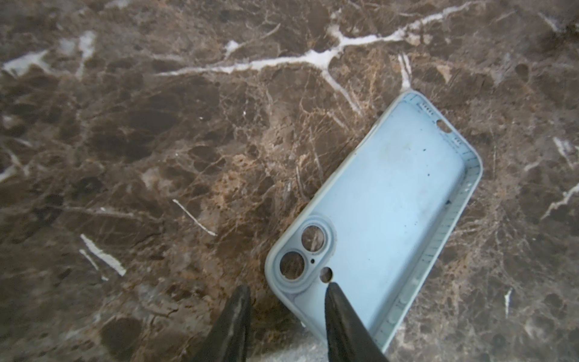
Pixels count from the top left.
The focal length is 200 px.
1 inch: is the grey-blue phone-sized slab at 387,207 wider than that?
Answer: yes
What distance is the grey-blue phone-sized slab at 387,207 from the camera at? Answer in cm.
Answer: 12.5
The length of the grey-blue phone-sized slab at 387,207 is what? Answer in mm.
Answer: 153
